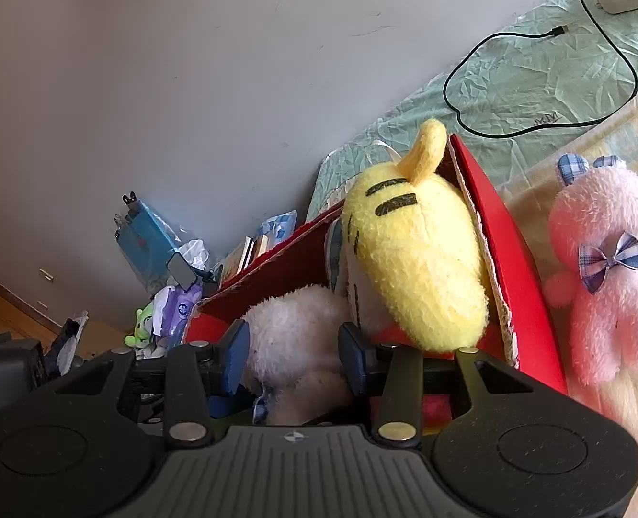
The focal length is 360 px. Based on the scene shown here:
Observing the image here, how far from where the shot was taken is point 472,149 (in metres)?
0.358

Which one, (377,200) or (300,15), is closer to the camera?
(377,200)

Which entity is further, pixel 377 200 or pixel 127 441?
pixel 377 200

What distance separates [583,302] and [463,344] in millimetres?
115

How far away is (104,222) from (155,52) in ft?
2.028

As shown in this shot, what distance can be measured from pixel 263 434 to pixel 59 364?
52.14 inches

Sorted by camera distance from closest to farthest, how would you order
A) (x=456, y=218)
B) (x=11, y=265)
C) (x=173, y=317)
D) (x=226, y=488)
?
(x=226, y=488), (x=456, y=218), (x=173, y=317), (x=11, y=265)

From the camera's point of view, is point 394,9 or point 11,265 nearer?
point 394,9

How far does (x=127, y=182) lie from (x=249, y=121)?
404 millimetres

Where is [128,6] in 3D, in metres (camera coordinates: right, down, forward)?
(-0.338, -0.453, 0.454)

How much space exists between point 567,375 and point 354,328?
0.157m

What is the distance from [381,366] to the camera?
0.098m

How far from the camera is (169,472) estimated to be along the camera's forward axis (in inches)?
1.78

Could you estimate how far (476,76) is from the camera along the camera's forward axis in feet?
1.370

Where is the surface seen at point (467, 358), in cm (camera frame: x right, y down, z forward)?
(3.8, 2.6, 8.4)

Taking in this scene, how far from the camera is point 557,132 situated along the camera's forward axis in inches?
10.55

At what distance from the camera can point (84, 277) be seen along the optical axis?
127.8 cm

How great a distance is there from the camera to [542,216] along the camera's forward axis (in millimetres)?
243

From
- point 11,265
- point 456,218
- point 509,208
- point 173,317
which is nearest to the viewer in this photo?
point 456,218

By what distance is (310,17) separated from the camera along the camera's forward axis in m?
0.468

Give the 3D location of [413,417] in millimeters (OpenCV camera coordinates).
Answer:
(19, 31, 64)

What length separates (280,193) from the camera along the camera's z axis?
2.521 ft

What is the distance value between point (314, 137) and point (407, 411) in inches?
25.11
